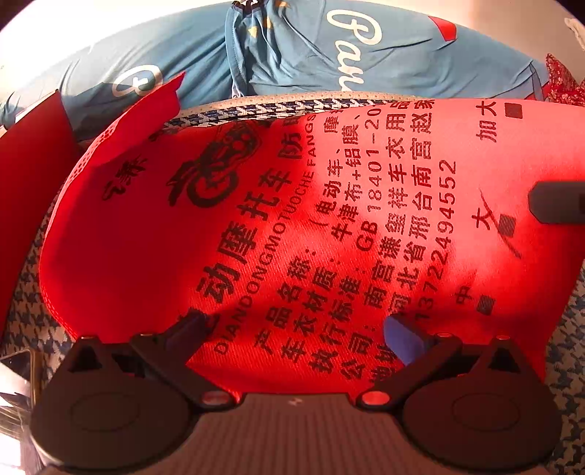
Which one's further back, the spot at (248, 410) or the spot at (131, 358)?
The spot at (131, 358).
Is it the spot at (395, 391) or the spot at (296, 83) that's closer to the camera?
The spot at (395, 391).
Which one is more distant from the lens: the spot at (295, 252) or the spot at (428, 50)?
The spot at (428, 50).
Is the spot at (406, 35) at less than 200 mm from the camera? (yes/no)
No.
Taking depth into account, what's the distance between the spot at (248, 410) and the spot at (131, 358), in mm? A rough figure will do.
About 49 mm.
